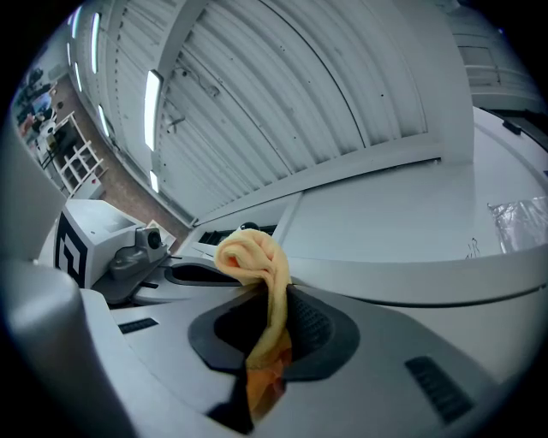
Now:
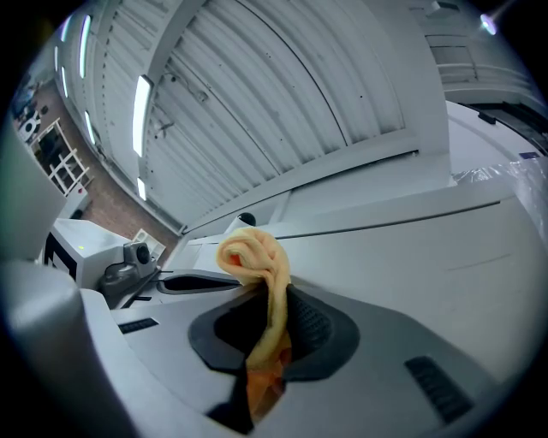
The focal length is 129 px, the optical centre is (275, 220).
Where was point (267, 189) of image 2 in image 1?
[279, 188]
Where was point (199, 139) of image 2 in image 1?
[211, 135]
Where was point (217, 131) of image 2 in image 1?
[229, 127]
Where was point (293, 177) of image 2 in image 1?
[306, 177]
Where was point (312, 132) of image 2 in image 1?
[329, 131]
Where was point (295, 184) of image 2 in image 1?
[308, 185]
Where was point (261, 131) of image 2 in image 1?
[274, 128]
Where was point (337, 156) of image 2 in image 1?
[354, 158]
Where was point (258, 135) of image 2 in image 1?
[270, 132]
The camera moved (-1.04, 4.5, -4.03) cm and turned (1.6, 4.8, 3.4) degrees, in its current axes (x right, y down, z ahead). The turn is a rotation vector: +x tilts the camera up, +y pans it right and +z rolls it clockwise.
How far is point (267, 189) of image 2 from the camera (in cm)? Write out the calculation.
In image 1: (279, 188)
Lens distortion: small
Corrected for the turn = (279, 188) rotated by (-1.6, -4.8, -3.4) degrees = (266, 192)
Disparity in y = 192 - 189 = 3 px, too small to triangulate
Estimated depth ≈ 141.7 cm
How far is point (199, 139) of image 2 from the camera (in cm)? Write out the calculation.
In image 1: (211, 135)
Lens distortion: too large to triangulate
Estimated depth ≈ 130.0 cm
